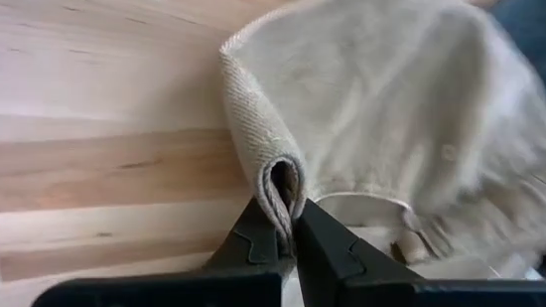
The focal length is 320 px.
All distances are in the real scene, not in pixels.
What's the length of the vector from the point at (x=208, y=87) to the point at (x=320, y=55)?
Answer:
The point at (x=320, y=55) lies at a distance from the point at (x=208, y=87) of about 5 centimeters.
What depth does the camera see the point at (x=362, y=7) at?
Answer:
The range from the camera to the point at (x=362, y=7) is 13 centimeters.
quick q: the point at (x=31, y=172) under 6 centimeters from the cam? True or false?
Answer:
false
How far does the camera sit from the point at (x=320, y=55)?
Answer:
The point at (x=320, y=55) has a depth from the camera of 13 centimeters.
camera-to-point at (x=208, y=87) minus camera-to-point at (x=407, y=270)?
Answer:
The depth offset of the point at (x=208, y=87) relative to the point at (x=407, y=270) is 7 centimeters.
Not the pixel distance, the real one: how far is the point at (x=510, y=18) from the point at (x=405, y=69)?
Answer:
In the real scene, the point at (x=510, y=18) and the point at (x=405, y=69) are separated by 7 centimeters, point to point.
